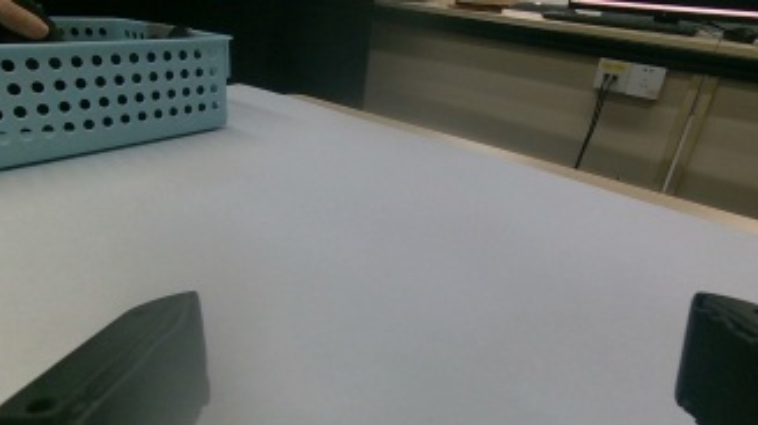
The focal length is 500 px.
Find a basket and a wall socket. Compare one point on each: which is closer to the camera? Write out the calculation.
Basket: pixel (15, 105), depth ≈ 34.8 cm
Wall socket: pixel (641, 79), depth ≈ 128.9 cm
Compare the depths: 34.8 < 128.9
Answer: basket
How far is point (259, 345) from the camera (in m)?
0.224
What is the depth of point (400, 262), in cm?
30.0
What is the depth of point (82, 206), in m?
0.323
